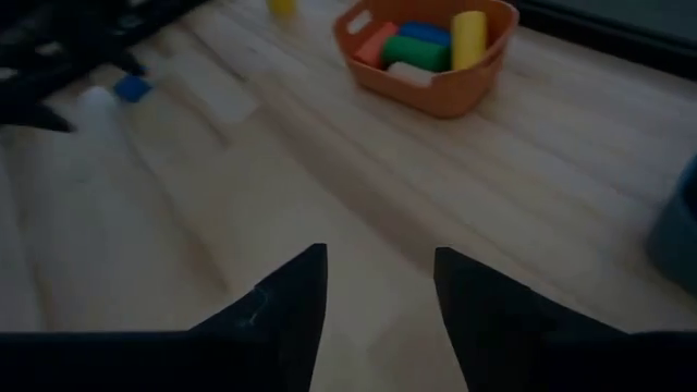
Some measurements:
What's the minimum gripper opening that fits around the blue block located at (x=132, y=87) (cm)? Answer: 3 centimetres
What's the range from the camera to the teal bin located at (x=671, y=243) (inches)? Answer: 8 inches
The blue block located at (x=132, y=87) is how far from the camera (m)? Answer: 0.45 metres
